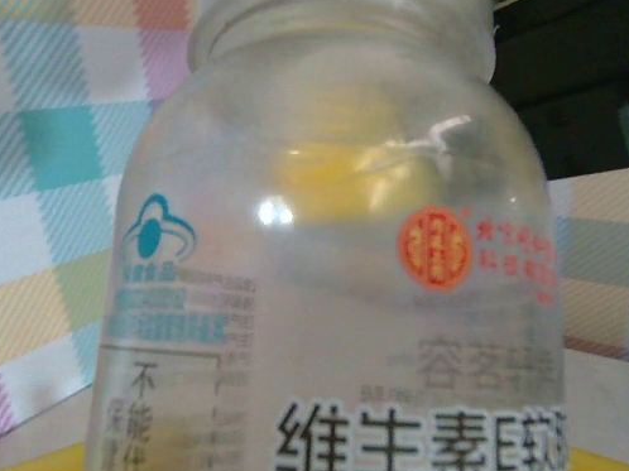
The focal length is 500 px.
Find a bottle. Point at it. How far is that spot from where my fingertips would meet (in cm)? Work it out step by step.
Where the fingertips would meet: at (311, 444), depth: about 9.3 cm
Bottle: at (340, 331), depth: about 4.8 cm
Ahead = object depth - fingertip depth = 4.8 - 9.3 = -4.5 cm
Right of the fingertips: about 0.2 cm
Down from the fingertips: about -2.8 cm
Straight-line distance = sqrt(ahead^2 + right^2 + down^2) = sqrt((-4.5)^2 + 0.2^2 + (-2.8)^2) = 5.3 cm
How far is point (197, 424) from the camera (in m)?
0.048
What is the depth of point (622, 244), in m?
0.643
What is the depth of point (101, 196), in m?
0.620
